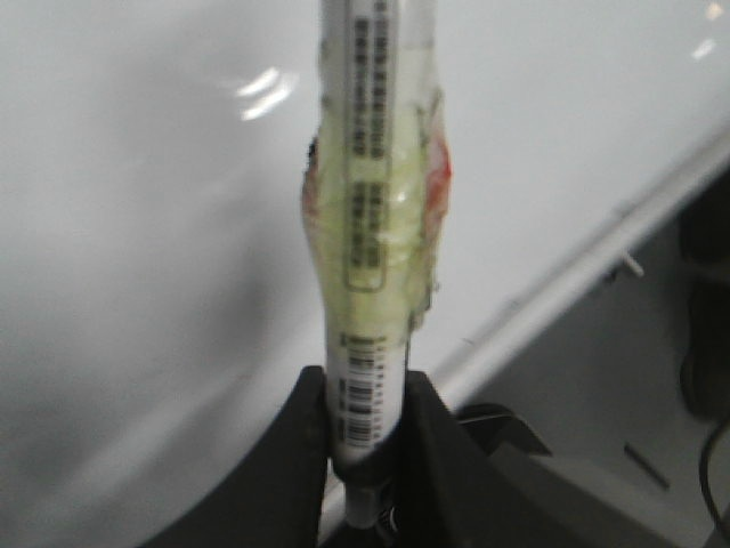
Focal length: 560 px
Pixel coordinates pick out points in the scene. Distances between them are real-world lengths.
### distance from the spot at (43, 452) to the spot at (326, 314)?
I get 93 mm.

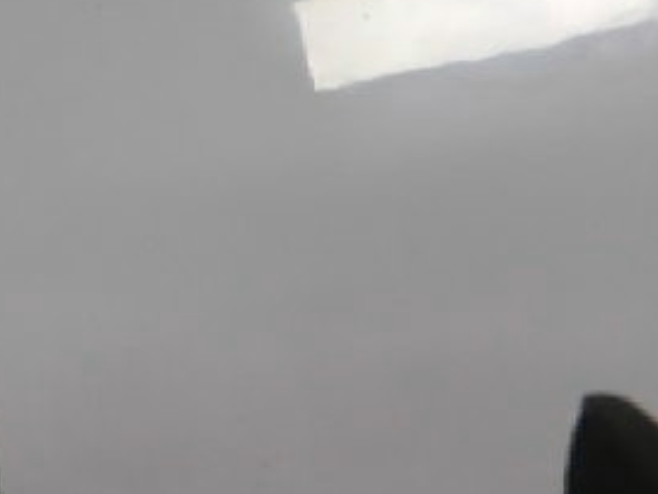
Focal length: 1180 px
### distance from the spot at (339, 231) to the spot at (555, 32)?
I get 71 mm.

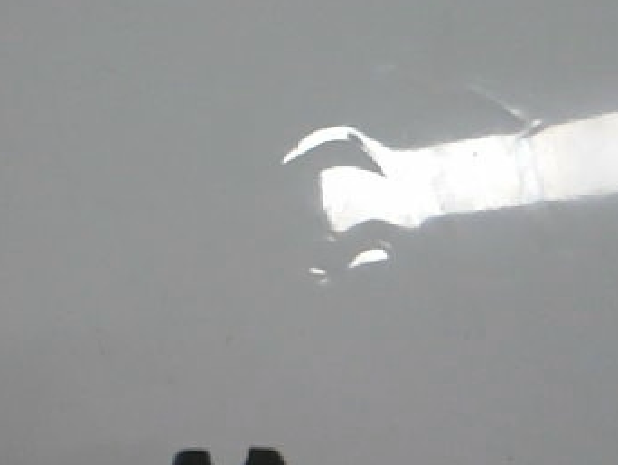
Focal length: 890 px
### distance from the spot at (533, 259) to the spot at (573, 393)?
I get 29 mm.

